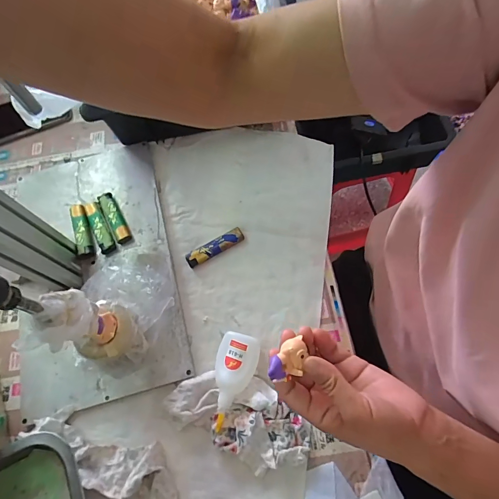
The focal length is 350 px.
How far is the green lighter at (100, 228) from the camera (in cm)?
48.3
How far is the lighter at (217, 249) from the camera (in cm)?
46.6
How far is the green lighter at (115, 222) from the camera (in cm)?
48.6
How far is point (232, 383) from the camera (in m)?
0.381
